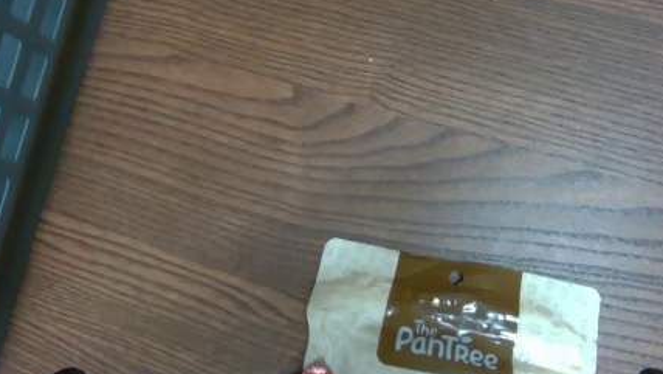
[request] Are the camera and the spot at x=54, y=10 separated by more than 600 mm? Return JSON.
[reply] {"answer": false}
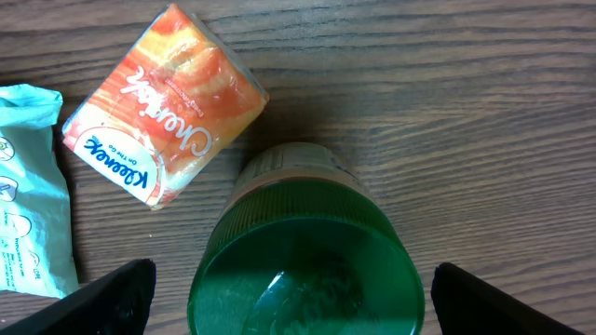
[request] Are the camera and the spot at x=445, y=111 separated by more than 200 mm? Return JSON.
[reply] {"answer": false}
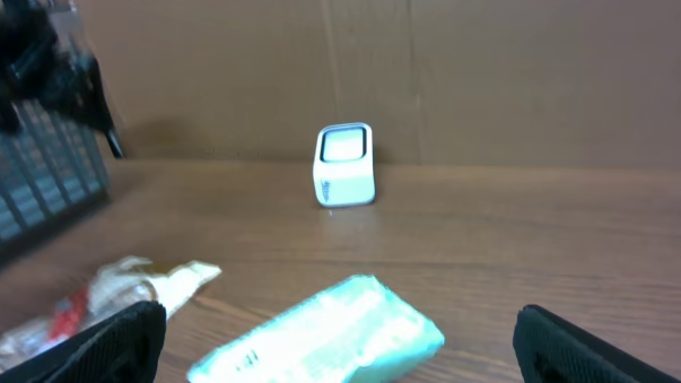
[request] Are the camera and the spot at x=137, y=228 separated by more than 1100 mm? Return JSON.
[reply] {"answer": false}
